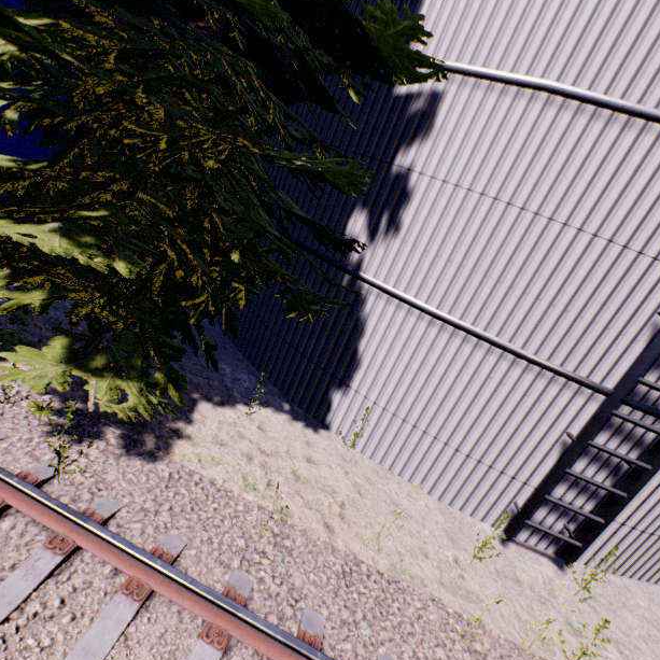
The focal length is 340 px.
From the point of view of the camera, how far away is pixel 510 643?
400 cm

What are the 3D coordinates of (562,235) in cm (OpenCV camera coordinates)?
(301, -123, 450)

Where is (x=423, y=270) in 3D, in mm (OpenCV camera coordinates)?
(1413, -897, 5228)

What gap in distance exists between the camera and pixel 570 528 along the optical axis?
5.53 m

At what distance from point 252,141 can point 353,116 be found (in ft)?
6.54

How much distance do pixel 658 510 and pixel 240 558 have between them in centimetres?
618

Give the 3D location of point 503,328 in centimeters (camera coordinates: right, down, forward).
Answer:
(247, -2, 495)

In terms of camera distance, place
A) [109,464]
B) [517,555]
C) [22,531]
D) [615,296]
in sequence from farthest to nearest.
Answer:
[517,555]
[615,296]
[109,464]
[22,531]

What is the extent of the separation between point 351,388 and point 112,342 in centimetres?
370

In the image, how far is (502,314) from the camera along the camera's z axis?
16.1ft

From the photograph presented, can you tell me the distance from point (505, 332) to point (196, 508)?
4.60 metres

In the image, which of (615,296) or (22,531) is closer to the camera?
(22,531)

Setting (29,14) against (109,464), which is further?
(29,14)

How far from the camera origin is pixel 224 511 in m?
4.00

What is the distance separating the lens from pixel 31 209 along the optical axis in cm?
433

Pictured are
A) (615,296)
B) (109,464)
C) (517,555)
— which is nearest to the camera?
(109,464)

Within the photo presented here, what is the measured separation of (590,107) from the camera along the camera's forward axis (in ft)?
13.7

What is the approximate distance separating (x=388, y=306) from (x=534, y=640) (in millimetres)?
4402

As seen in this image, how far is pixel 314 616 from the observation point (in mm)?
3299

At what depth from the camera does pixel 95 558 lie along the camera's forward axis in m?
3.04

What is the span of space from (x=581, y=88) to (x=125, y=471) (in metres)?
7.02

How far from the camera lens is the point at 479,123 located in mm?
4653
